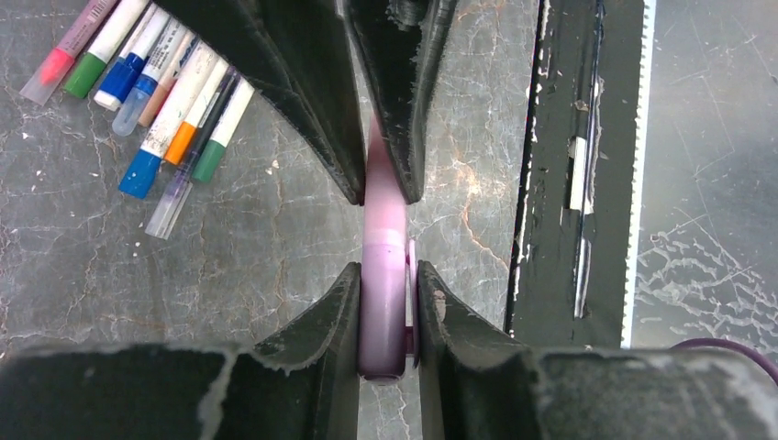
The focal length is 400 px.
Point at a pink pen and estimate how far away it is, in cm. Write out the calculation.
Location: (387, 251)
Edges: (362, 249), (412, 251)
Span in the image = sqrt((412 - 362)^2 + (251 - 249)^2) = 50 px
Actual span ≈ 1.7 cm
Distance from the camera = focal length * actual span / span in the image = 400 * 1.7 / 50 = 13.6 cm
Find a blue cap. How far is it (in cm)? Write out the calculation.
Location: (136, 183)
Edges: (130, 194), (151, 153)
Span in the image = sqrt((151 - 130)^2 + (194 - 153)^2) = 46 px
Actual span ≈ 3.0 cm
Distance from the camera = focal length * actual span / span in the image = 400 * 3.0 / 46 = 26.1 cm
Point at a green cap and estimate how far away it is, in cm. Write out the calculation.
Location: (90, 68)
Edges: (72, 94), (97, 57)
Span in the image = sqrt((97 - 72)^2 + (94 - 57)^2) = 45 px
Actual span ≈ 3.0 cm
Distance from the camera = focal length * actual span / span in the image = 400 * 3.0 / 45 = 26.7 cm
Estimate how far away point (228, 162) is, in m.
0.295
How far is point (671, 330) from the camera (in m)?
0.382
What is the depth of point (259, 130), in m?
0.303
